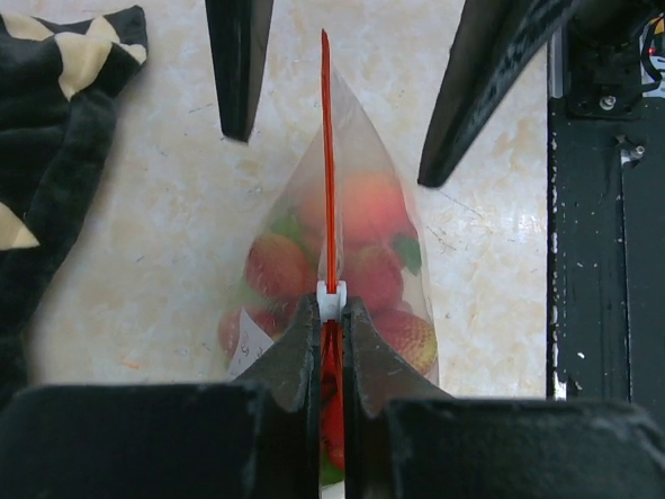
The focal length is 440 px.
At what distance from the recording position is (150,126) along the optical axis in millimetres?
416

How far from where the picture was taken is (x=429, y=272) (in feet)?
1.26

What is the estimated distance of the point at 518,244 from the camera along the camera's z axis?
390 mm

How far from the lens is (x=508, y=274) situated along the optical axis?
0.39m

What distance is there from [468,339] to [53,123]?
376mm

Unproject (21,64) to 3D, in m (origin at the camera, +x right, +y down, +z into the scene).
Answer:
(-0.224, -0.133, 0.314)

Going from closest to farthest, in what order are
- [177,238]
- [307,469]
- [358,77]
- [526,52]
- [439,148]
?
[307,469] < [526,52] < [439,148] < [177,238] < [358,77]

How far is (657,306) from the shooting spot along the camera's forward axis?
371 millimetres

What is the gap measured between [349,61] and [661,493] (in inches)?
17.61

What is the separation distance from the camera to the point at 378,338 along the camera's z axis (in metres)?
0.11

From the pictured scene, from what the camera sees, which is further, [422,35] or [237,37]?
[422,35]

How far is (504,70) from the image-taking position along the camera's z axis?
8.8 cm

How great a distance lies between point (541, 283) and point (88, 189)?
392 mm

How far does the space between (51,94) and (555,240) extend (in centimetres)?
43.3

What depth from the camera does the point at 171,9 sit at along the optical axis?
0.44 metres

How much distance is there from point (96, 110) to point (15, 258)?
135mm

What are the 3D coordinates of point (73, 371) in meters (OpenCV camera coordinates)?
(-0.220, 0.103, 0.369)

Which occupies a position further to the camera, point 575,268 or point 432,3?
point 432,3

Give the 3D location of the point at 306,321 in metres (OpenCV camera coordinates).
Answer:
(-0.007, 0.020, 0.120)

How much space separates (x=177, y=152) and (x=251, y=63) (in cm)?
34.2

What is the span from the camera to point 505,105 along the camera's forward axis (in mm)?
418

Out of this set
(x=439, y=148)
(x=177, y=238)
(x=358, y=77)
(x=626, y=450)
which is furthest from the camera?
(x=358, y=77)

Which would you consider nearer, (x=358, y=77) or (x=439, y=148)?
(x=439, y=148)
